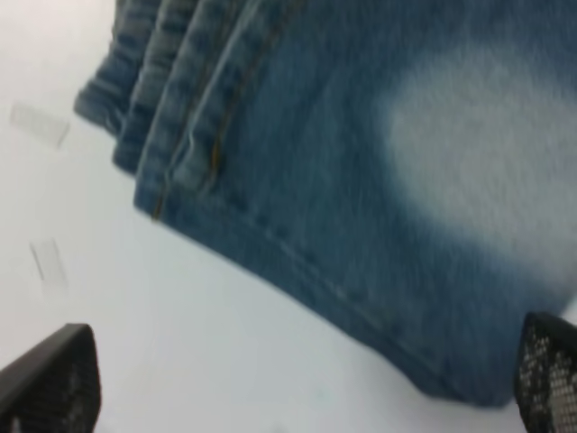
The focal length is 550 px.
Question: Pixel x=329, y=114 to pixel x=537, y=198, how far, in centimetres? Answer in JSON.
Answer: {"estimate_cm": 12.1}

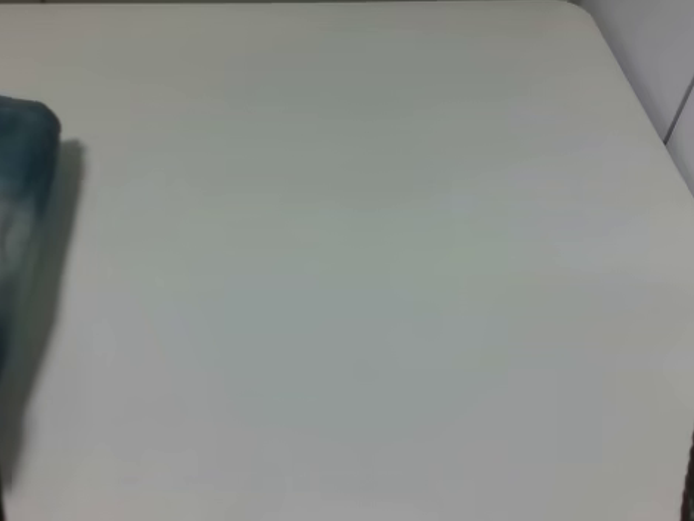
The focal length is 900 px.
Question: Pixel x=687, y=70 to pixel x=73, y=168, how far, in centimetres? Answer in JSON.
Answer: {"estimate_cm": 38.7}

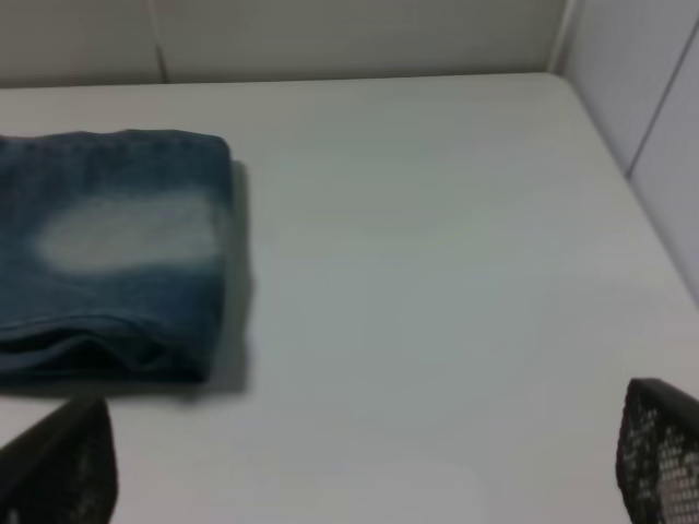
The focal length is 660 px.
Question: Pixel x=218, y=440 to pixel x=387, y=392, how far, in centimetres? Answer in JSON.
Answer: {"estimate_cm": 10.7}

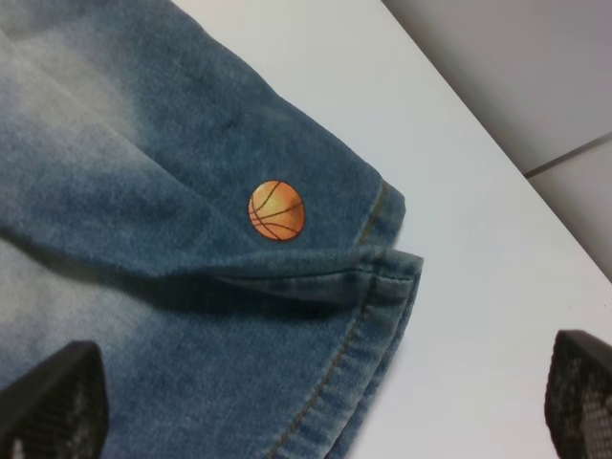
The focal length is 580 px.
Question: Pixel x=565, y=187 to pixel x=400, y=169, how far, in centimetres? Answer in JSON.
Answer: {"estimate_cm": 10.2}

